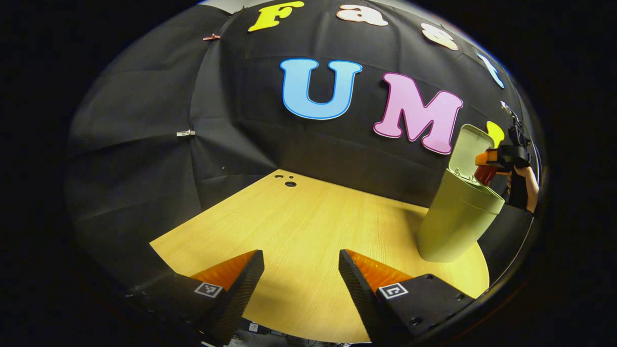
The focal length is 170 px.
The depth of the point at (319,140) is 709mm.
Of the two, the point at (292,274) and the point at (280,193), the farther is the point at (280,193).
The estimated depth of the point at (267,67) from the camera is 587mm.
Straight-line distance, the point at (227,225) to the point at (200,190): 479mm.
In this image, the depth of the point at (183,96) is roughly 492mm.
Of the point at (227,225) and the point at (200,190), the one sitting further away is the point at (200,190).
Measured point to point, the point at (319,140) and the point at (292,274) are 595mm apart.
